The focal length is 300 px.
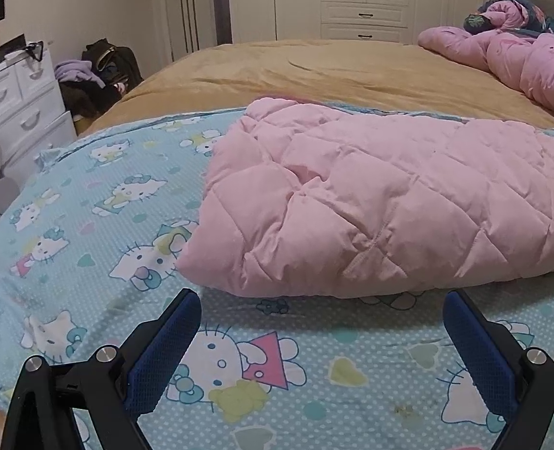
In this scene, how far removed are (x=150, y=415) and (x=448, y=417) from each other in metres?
0.23

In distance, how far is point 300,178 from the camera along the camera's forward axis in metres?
0.28

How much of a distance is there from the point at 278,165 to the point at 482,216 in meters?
0.20

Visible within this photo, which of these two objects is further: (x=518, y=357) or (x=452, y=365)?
(x=452, y=365)

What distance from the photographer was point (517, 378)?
0.05 metres

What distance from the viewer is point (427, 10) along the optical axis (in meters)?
1.91

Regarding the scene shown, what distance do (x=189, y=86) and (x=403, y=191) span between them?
83.0 centimetres

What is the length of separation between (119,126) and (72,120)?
3.457 feet

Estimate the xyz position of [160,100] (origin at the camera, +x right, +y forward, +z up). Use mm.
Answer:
(-346, 762, 347)

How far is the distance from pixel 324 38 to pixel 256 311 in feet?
8.67

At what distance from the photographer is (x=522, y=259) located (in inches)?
7.97

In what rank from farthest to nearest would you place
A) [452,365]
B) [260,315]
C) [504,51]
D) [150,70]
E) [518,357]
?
[150,70] > [504,51] > [260,315] > [452,365] > [518,357]

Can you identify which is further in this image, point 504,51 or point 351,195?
point 504,51

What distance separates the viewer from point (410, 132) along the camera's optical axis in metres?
0.31

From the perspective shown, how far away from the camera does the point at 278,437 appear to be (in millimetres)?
178

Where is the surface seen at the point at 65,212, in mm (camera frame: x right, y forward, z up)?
(-357, 408, 15)

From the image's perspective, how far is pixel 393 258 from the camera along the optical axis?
0.706 ft

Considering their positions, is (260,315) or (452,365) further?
(260,315)

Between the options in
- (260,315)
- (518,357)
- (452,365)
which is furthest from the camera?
(260,315)

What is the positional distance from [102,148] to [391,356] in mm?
643

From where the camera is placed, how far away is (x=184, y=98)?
2.477 ft

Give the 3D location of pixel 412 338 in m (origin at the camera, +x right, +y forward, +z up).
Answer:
(0.113, 0.225, -0.100)

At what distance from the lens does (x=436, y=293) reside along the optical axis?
0.26 m
